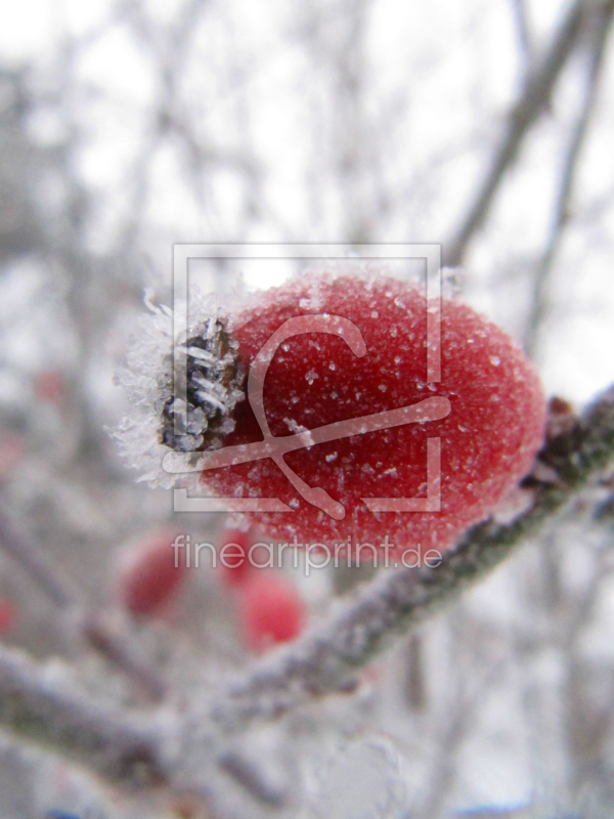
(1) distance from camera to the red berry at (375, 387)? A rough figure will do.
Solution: 4 cm
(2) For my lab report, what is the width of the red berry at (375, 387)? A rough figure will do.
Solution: 1 cm
